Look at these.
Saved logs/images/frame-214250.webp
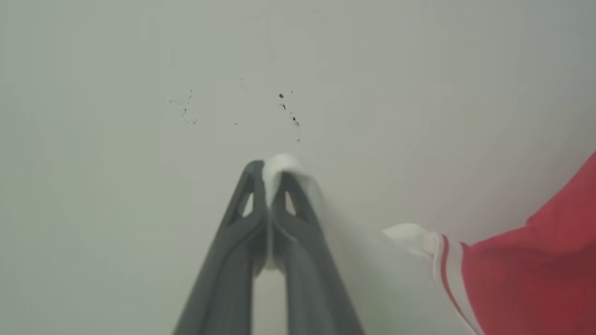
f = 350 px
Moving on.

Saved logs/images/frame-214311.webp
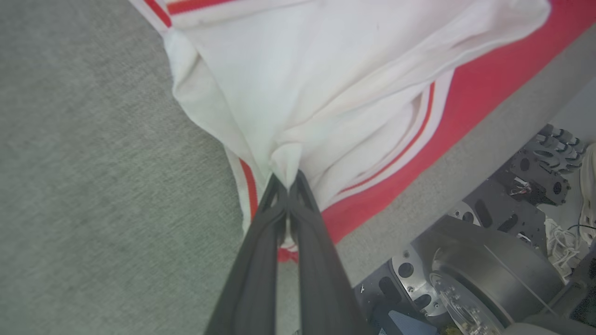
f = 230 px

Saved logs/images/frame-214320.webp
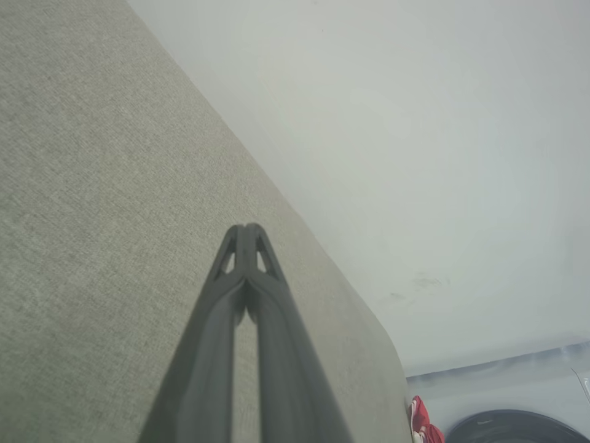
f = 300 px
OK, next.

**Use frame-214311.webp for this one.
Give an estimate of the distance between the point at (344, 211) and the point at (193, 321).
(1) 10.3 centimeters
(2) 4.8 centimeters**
(1)

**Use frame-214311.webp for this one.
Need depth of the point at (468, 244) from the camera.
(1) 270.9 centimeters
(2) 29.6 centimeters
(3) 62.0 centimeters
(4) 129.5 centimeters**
(2)

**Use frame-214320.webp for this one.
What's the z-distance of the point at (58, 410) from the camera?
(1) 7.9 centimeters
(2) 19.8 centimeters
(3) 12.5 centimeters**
(3)

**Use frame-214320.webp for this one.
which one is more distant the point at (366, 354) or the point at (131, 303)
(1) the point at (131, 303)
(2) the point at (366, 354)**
(2)

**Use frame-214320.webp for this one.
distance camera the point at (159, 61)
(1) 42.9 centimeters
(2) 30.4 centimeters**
(2)

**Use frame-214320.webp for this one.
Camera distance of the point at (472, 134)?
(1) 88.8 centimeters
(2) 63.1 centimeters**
(2)

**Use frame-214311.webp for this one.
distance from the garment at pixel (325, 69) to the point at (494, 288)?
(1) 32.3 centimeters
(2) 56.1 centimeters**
(1)

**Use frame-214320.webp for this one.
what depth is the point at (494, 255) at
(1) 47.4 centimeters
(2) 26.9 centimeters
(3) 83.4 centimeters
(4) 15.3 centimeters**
(3)

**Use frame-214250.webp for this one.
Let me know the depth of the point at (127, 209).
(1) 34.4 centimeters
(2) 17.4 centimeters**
(1)

